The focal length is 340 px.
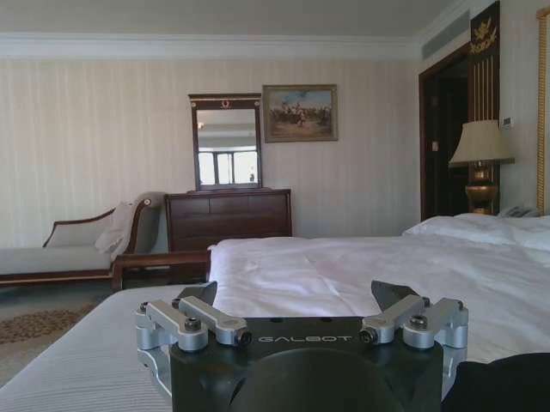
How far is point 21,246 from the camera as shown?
11.173ft

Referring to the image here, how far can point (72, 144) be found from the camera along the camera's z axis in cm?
340.8

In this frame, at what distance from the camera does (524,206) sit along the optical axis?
89.15 inches

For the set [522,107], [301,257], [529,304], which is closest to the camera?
[529,304]

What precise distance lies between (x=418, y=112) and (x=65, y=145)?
3.768 meters

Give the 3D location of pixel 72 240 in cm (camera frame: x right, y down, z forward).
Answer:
(-199.6, 29.1, 328.7)

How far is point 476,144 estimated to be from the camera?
2.418m

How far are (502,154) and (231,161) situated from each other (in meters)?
2.368

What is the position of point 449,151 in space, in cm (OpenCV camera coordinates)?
(185.5, -64.0, 362.4)

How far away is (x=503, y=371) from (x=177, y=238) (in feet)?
9.681

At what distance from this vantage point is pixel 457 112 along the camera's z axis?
11.777 feet

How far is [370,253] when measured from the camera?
1.203 metres

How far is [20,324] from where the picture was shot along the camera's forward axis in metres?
2.365

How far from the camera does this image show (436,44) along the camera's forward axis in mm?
3400

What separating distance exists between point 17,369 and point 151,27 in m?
2.995

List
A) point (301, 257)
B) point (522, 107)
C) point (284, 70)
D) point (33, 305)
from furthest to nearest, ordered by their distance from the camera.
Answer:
point (284, 70) → point (33, 305) → point (522, 107) → point (301, 257)

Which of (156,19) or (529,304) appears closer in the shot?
(529,304)

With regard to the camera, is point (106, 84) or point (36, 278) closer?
point (36, 278)

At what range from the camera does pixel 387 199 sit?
3790mm

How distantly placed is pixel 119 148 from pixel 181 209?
41.34 inches

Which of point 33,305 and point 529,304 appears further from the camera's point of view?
point 33,305

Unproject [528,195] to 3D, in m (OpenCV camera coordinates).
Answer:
(1.784, -0.112, 2.393)

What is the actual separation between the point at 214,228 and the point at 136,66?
1876 mm
